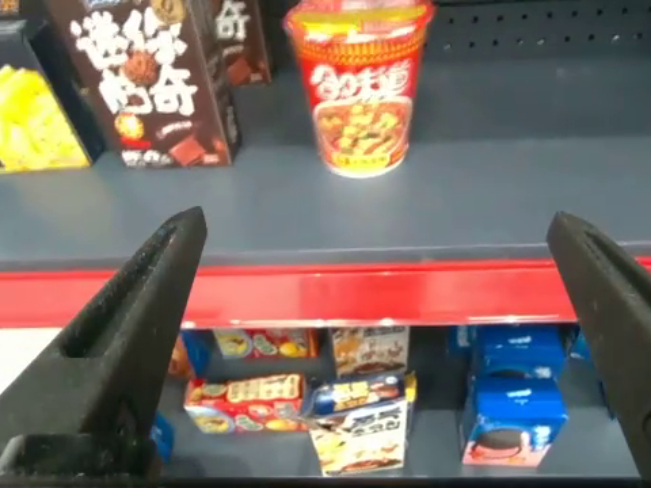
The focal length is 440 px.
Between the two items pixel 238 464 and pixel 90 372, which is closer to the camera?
pixel 90 372

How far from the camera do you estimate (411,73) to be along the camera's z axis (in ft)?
0.915

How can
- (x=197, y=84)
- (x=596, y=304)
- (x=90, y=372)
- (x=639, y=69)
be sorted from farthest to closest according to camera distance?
(x=639, y=69) → (x=197, y=84) → (x=596, y=304) → (x=90, y=372)

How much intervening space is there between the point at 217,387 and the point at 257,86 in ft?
1.181

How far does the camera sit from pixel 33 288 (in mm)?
289

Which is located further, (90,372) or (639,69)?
(639,69)

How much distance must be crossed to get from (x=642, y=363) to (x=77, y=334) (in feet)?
0.345

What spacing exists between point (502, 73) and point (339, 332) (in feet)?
1.172

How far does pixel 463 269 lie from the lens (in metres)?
0.260

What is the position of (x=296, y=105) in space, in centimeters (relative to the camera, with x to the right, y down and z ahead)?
(-2.5, -12.8, 41.8)

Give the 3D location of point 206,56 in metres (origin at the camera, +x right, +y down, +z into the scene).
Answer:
(-0.076, -0.121, 0.294)

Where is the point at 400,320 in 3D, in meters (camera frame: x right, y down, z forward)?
(0.047, 0.047, 0.271)

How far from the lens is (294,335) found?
653 millimetres

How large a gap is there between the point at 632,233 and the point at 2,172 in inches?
18.20

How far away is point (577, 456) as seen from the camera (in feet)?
1.827

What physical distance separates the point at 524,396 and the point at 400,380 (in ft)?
0.454

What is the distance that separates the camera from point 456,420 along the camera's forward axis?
60.0 cm

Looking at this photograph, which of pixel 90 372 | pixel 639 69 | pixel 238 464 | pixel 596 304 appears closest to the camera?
pixel 90 372

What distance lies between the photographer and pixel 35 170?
1.212 ft

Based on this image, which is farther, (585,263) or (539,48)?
(539,48)

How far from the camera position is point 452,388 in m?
0.631

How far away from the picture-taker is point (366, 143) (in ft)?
0.990

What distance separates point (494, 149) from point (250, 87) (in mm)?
246
